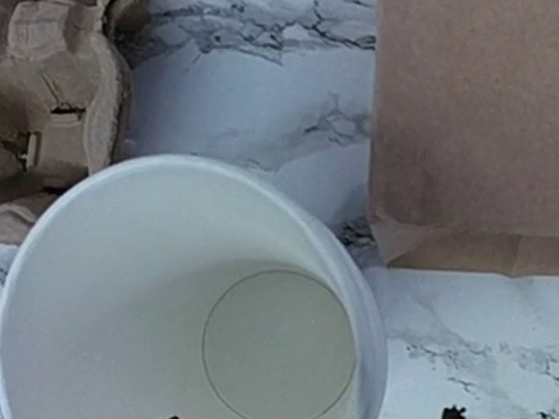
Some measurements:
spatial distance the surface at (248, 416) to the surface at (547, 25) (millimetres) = 172
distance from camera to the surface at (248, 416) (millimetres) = 203
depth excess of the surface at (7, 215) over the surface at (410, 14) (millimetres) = 92
